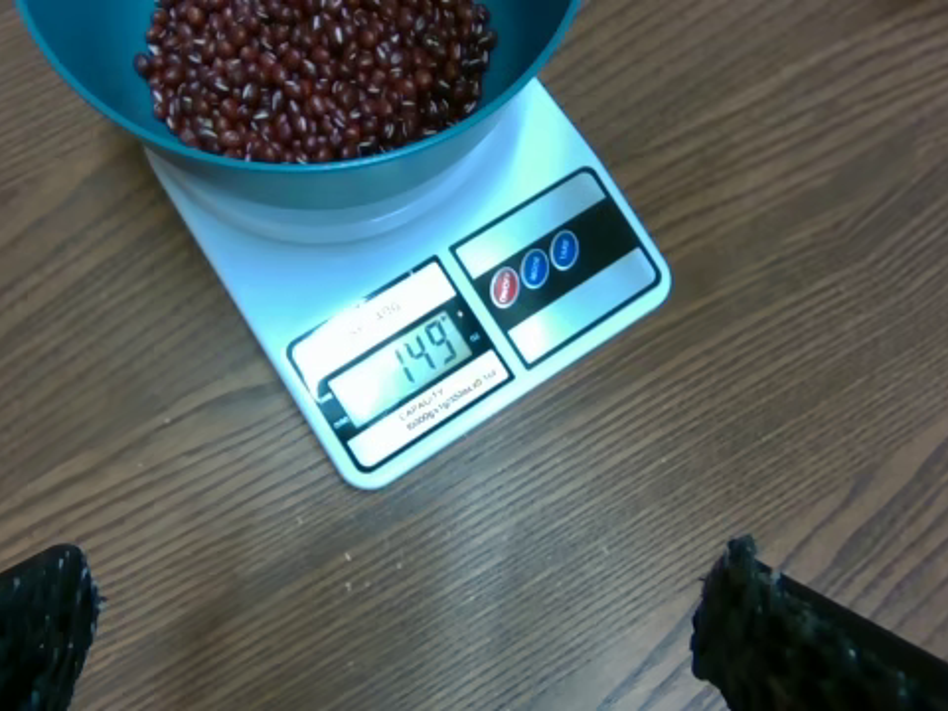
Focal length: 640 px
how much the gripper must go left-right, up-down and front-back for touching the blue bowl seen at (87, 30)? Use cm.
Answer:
10.2 to the left, 7.7 up, 15.5 forward
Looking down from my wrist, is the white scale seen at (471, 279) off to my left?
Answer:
no
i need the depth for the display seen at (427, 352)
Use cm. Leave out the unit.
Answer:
24.2
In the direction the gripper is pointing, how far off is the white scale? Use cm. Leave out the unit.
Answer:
16.3
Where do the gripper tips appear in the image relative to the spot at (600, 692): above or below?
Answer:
above
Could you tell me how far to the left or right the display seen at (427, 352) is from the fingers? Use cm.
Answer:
0.7 to the right
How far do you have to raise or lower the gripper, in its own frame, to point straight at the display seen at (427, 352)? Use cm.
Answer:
3.2 down
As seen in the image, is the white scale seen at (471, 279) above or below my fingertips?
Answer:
above
